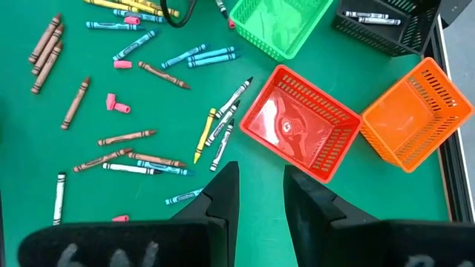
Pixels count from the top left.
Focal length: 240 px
Along the gripper's pointing direction, the red bin seen at 301,130 lies ahead of the fingertips by 276 millimeters.
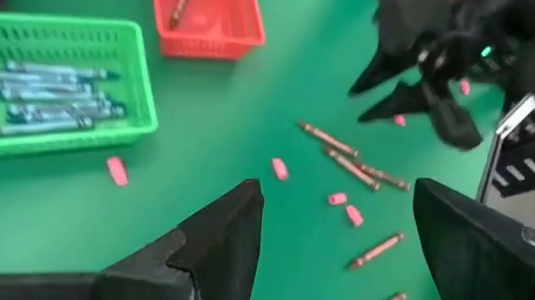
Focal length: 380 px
Along the gripper's pointing direction, the crayons seen at 360,172 lies ahead of the fingertips by 342 millimeters.
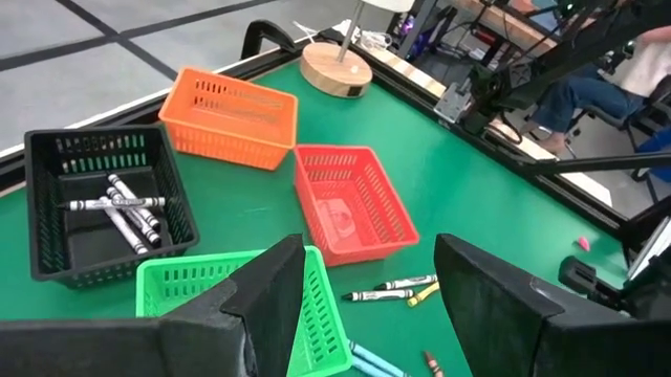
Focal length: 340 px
Along the gripper's pointing direction, the black bin seen at 100,199 lies ahead of the fingertips by 215 millimeters.
